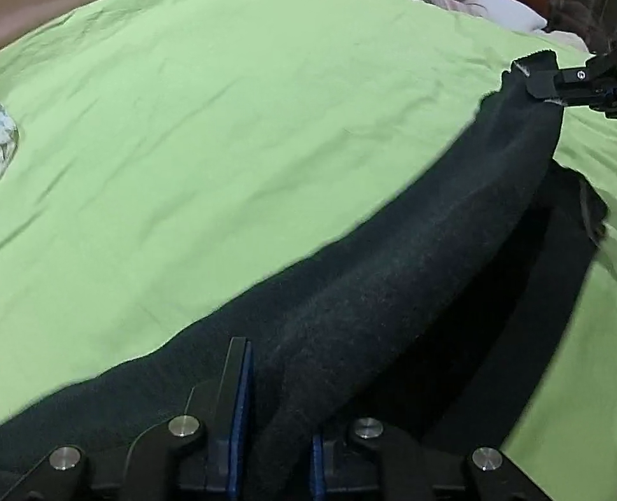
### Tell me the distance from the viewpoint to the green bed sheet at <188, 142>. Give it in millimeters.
301mm

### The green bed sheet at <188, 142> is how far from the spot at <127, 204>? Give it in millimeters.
74mm

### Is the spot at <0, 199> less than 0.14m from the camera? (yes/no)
No

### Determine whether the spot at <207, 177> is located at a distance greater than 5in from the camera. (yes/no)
Yes

